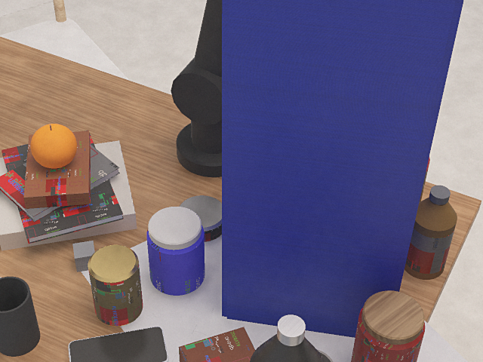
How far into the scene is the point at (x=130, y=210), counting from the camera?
about 1.43 m
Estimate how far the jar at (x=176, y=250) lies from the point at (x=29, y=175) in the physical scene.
about 0.31 m
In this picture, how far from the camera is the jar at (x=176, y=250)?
about 1.27 m
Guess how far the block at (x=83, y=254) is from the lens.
about 1.36 m
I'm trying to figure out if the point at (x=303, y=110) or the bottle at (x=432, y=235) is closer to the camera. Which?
the point at (x=303, y=110)
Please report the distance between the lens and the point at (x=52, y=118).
about 1.67 m
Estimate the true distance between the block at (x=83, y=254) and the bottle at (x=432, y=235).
about 0.55 m
